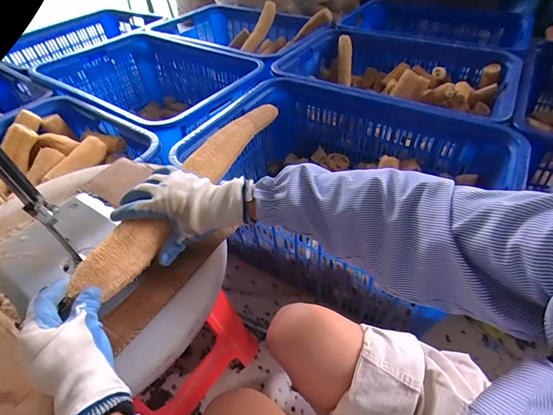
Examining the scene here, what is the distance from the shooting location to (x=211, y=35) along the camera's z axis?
213.6 centimetres

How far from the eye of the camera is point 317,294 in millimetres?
934

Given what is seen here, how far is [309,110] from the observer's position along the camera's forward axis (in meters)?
1.22

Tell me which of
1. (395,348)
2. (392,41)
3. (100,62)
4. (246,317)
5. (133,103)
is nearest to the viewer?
(395,348)

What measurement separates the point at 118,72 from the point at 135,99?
0.499 ft

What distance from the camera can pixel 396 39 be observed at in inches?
55.58

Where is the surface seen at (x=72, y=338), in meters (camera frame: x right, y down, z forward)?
(-0.207, 0.133, 0.324)

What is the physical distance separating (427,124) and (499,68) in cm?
50.6

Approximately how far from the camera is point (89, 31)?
81.46 inches

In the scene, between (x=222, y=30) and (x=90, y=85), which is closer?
(x=90, y=85)

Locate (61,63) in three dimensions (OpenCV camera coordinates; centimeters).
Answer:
(-97.5, -65.6, 145.0)

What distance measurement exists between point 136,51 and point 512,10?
6.589ft

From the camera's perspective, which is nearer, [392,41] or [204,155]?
[204,155]

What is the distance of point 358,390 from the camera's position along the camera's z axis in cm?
39.4

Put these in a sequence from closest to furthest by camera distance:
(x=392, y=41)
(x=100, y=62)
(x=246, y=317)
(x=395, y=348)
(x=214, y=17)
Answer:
(x=395, y=348) < (x=246, y=317) < (x=392, y=41) < (x=100, y=62) < (x=214, y=17)

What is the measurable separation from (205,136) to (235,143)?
39.8cm

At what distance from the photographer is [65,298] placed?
38.1 cm

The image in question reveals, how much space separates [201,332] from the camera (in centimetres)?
89.0

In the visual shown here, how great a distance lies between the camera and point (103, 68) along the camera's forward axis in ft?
5.23

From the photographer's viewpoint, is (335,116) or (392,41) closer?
(335,116)

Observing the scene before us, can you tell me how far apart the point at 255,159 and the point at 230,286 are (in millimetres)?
489

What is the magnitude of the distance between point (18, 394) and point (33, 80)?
129.2 centimetres

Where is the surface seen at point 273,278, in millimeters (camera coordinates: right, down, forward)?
(-9, 230, 1039)
